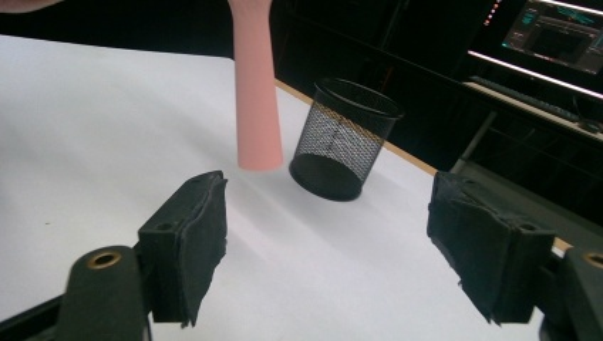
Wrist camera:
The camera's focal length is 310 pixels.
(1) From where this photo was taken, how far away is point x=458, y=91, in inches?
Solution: Around 41.3 in.
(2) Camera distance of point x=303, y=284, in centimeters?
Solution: 20.5 cm.
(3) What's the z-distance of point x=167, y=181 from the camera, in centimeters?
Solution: It's about 25.2 cm away.
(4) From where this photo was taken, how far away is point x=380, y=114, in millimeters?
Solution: Point x=380, y=114 sits about 261 mm away.
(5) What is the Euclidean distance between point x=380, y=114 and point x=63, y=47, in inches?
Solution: About 17.2 in.
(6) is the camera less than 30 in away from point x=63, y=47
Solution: yes
